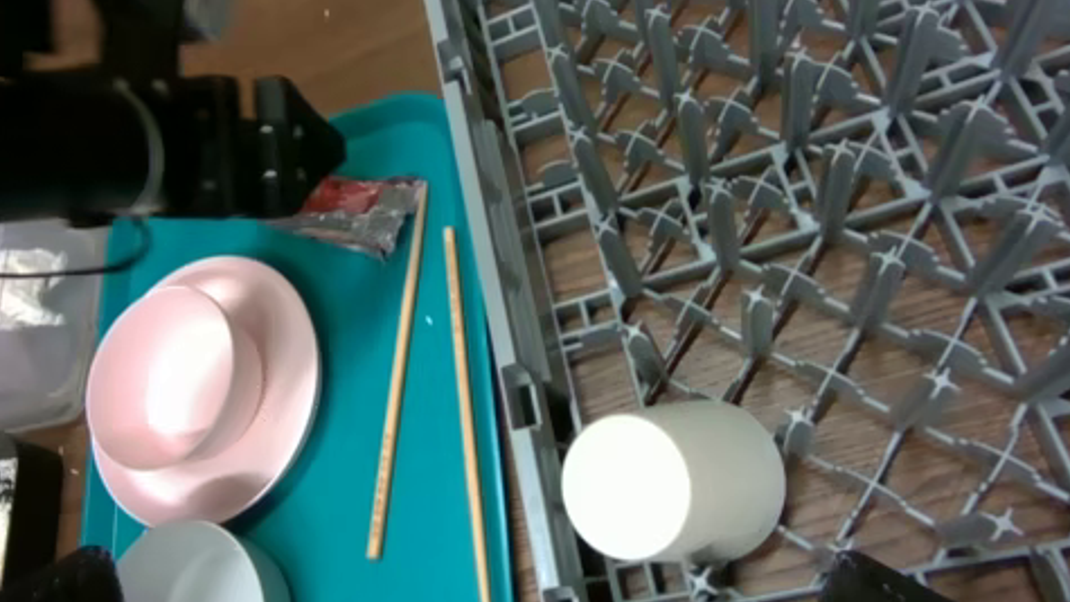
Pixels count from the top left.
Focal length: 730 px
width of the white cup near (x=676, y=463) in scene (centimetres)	6.1
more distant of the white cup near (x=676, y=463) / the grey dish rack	grey dish rack
